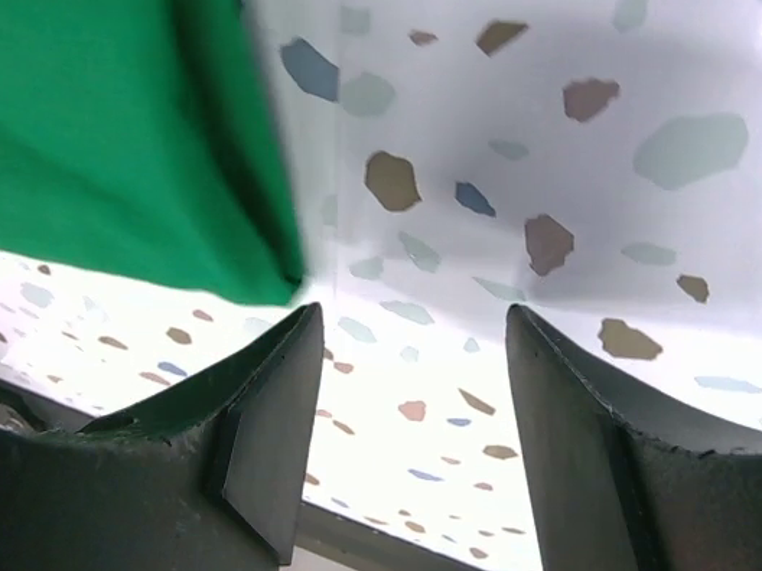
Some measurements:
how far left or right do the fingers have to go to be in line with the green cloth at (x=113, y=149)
3.1 inches to the left.
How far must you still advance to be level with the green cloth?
Approximately 1.3 inches.
